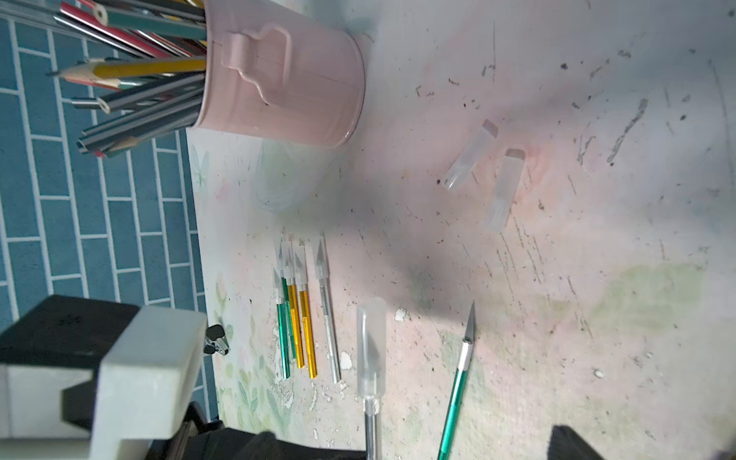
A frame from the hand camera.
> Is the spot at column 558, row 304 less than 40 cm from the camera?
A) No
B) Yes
B
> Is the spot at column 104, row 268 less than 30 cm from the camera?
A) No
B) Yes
A
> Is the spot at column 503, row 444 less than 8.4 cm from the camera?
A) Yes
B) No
B
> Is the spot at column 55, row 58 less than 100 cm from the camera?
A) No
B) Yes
B
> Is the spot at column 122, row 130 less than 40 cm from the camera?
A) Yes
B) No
A
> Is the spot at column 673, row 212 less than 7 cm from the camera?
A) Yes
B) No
B
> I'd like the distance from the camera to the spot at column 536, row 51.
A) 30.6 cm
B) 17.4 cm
B
